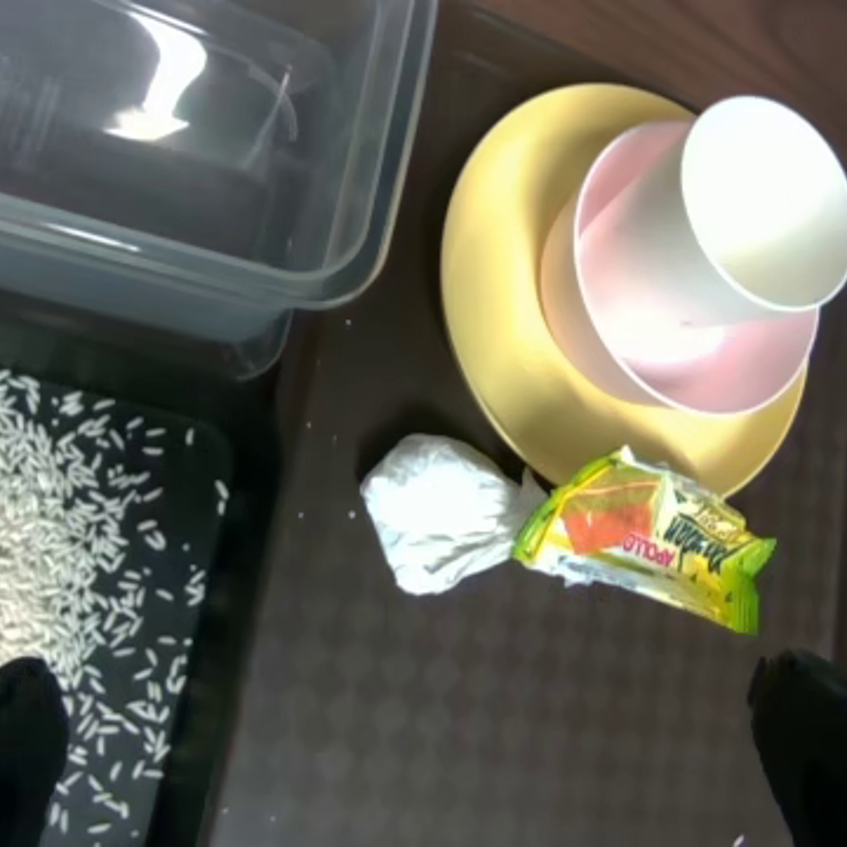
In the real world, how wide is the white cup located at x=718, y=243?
9 cm
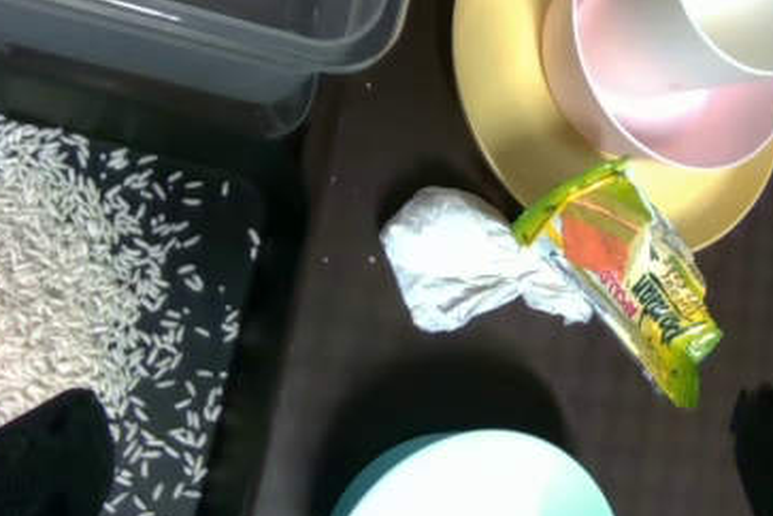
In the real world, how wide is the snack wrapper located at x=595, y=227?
5 cm
